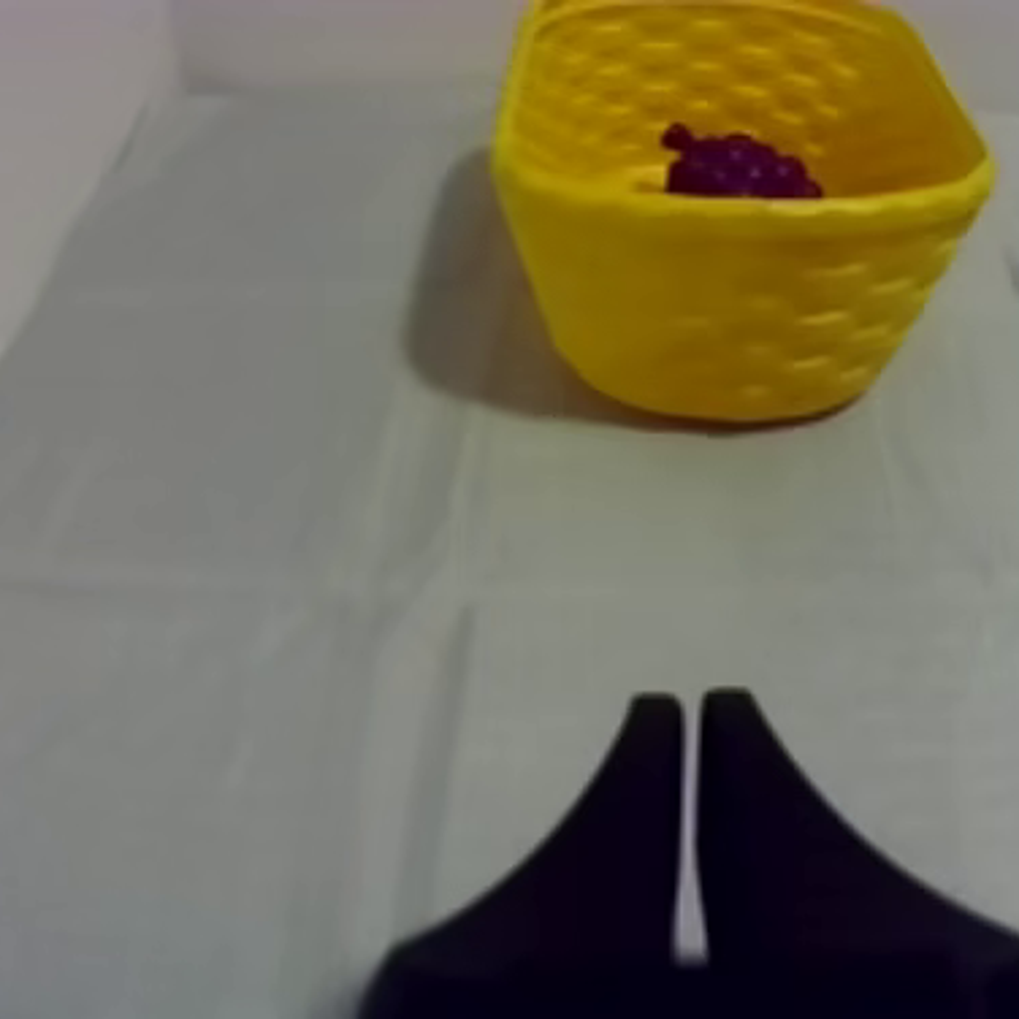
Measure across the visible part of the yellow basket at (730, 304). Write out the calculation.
Real size ≈ 16.8 cm
Edge pixels: (508, 211), (974, 211)
Apparent size = 974 − 508 = 466 px
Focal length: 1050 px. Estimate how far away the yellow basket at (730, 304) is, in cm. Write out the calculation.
Depth = focal length × real size ÷ apparent size = 1050 × 16.8 ÷ 466 = 37.9 cm
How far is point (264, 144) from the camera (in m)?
0.588
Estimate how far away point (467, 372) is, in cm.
44.9
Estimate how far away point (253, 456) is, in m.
0.411
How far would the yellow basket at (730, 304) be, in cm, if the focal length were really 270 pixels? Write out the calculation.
Depth = focal length × real size ÷ apparent size = 270 × 16.8 ÷ 466 = 9.7 cm
